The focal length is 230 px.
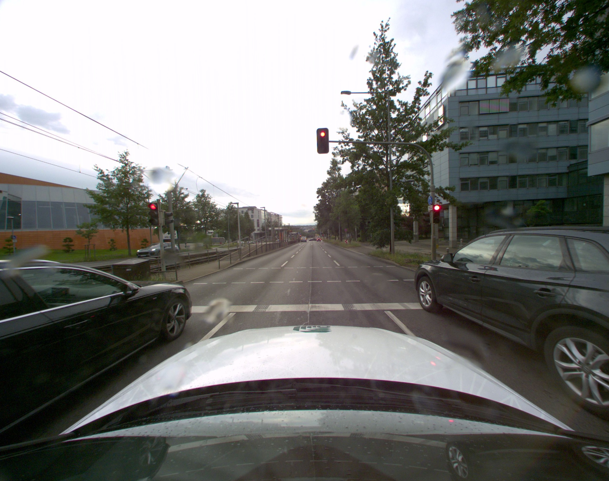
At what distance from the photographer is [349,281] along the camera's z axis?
8173 millimetres

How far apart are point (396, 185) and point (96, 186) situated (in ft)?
114

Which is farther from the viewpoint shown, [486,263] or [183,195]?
[183,195]

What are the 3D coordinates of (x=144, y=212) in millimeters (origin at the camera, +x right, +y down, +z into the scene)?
(-22006, -3508, 30467)

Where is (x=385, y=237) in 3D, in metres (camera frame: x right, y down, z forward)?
(5.78, -0.10, 17.21)

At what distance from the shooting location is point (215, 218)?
52586mm

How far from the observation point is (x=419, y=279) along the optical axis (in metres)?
5.11

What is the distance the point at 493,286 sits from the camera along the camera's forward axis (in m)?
2.99

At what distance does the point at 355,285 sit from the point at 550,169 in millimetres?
39720

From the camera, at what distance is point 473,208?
119ft

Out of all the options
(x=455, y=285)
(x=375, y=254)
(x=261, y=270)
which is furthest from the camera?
(x=375, y=254)

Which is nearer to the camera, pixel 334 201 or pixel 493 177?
pixel 493 177

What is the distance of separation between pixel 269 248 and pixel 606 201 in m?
28.0

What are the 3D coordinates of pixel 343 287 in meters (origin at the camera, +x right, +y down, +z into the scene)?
(1.09, 1.52, 7.20)

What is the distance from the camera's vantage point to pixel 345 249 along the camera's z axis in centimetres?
3104

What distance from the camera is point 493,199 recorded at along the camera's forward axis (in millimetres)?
30890

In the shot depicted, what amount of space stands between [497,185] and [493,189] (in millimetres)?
3638

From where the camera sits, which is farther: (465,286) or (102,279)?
(465,286)

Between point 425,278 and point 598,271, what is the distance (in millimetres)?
2810

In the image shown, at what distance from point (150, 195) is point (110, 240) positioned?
59.7ft

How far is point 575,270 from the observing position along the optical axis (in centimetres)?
221

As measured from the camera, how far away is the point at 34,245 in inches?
1382

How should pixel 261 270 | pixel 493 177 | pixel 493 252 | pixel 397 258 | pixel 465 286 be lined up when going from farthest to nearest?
pixel 493 177 → pixel 397 258 → pixel 261 270 → pixel 465 286 → pixel 493 252
